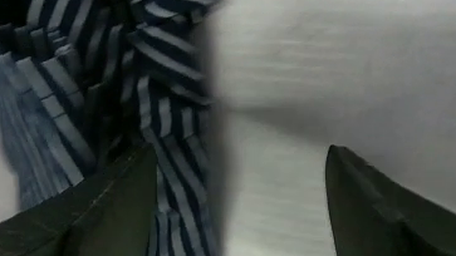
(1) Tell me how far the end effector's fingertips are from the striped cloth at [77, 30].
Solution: That's about 5.7 cm.
